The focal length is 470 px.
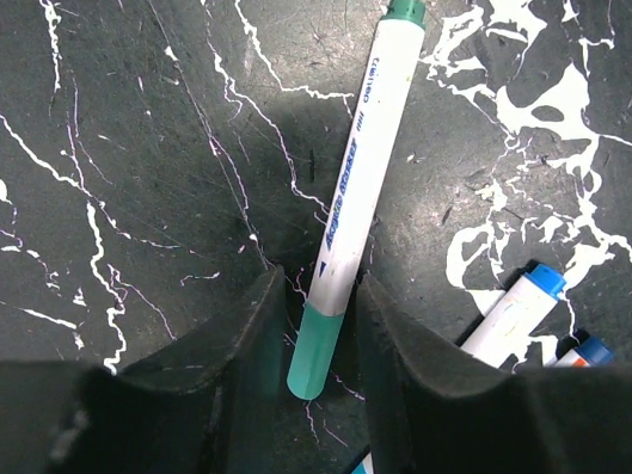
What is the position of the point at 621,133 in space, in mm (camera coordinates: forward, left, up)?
(138, -93, 32)

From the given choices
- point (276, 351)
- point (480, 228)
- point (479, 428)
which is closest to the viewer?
point (479, 428)

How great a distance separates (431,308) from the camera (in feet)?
0.503

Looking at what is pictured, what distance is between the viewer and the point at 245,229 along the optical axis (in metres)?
0.147

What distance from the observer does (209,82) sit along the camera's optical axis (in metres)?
0.136

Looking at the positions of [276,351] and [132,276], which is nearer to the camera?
[276,351]

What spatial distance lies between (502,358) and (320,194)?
7.8cm

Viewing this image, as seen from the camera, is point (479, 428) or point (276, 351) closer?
point (479, 428)

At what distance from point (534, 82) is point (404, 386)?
110 millimetres

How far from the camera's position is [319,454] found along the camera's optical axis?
16.8 cm

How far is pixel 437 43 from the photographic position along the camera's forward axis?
5.21 inches

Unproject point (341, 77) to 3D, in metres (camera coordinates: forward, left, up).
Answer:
(0.135, -0.007, 0.047)

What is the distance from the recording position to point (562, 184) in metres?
0.142

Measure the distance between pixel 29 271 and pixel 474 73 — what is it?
0.497ft

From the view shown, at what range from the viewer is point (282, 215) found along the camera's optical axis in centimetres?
14.6

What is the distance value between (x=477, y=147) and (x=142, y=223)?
0.105m

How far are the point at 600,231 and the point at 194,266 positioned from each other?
0.130 metres

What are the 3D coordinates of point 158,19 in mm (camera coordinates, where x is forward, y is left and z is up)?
(132, 45, 62)

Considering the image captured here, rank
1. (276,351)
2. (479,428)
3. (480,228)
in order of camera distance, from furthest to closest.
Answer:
(480,228)
(276,351)
(479,428)

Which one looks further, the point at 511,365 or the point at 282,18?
the point at 511,365

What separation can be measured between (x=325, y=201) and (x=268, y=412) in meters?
0.065

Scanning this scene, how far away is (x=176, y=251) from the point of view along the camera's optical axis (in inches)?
5.87

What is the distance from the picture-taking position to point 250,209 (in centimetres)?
14.5
